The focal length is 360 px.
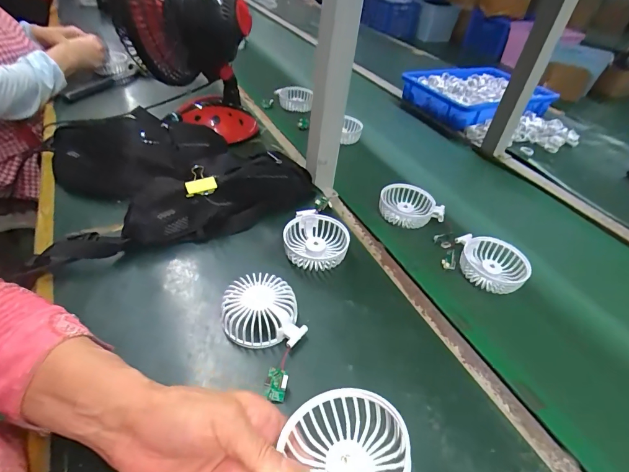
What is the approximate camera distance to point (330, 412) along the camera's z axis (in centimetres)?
27.9

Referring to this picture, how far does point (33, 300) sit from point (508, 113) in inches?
32.66

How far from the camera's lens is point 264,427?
25.1cm

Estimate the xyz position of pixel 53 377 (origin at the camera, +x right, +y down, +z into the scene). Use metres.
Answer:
(-0.190, 0.103, 0.262)

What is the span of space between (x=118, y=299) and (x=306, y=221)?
26.8 centimetres

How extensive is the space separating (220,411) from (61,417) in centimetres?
12.5

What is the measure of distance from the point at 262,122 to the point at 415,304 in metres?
0.541

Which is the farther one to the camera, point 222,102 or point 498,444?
point 222,102

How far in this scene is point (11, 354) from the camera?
0.268m

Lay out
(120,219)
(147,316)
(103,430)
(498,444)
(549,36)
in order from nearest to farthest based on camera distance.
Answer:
(103,430) < (498,444) < (147,316) < (120,219) < (549,36)

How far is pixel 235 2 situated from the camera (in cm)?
57.7

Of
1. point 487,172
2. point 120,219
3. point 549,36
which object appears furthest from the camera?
point 487,172

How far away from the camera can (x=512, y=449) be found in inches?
13.18

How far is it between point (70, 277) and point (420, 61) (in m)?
1.566

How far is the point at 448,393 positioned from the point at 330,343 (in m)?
0.132

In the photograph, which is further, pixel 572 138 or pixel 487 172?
pixel 572 138

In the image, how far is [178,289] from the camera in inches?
19.05

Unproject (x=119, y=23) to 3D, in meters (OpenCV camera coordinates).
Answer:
(-0.299, -0.325, 0.560)

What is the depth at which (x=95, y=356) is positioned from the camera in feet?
0.901

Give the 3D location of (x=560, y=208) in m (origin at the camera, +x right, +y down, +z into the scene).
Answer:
(0.429, -0.047, 0.630)

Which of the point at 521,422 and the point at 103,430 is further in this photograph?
the point at 521,422

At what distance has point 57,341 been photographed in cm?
27.9

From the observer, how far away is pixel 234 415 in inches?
8.88
